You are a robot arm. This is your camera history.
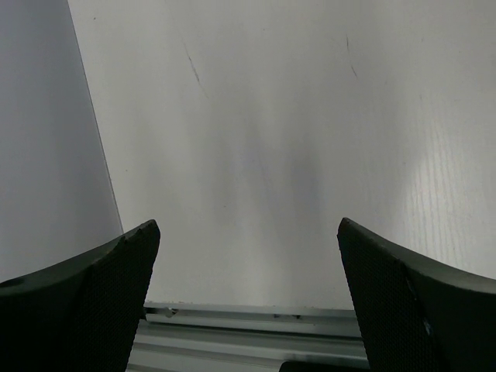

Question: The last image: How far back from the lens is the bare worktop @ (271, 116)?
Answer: The photo places the bare worktop @ (271, 116) at a depth of 0.234 metres.

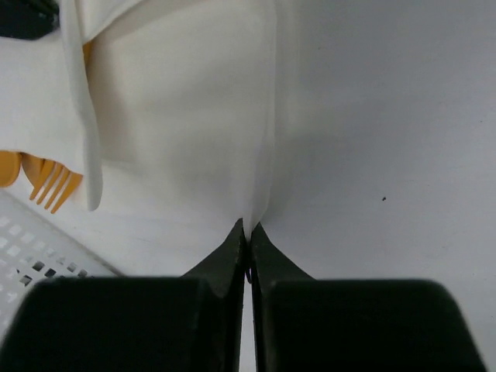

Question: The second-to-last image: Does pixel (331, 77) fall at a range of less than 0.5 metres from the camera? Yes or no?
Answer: Yes.

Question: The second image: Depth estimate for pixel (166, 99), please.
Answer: From the lens, pixel (166, 99) is about 0.114 metres away.

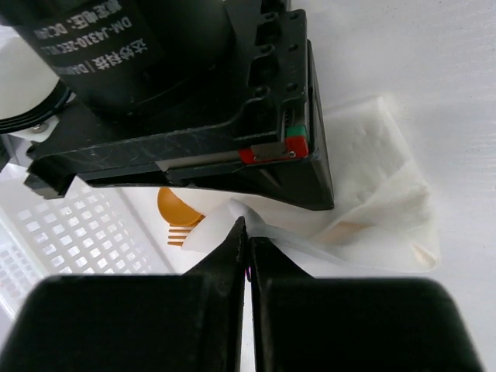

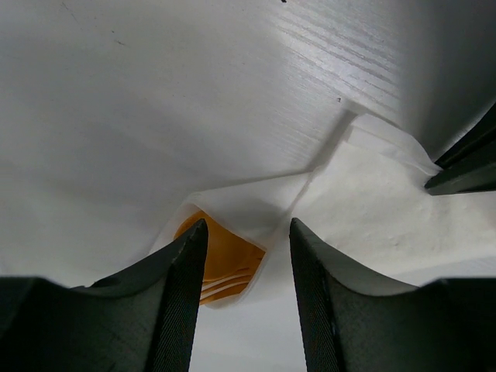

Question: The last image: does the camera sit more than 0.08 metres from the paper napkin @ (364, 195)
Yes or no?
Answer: Yes.

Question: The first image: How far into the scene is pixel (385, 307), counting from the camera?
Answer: The distance from the camera to pixel (385, 307) is 0.096 metres.

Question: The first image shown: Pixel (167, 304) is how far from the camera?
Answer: In camera coordinates, pixel (167, 304) has a depth of 0.326 metres.

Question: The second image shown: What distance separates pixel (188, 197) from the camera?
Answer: The depth of pixel (188, 197) is 0.156 metres.

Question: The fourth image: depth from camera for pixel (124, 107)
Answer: From the lens, pixel (124, 107) is about 0.131 metres away.

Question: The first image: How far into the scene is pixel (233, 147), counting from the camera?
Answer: From where the picture was taken, pixel (233, 147) is about 0.252 metres away.

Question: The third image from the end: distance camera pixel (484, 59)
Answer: From where the picture was taken, pixel (484, 59) is about 0.069 metres away.

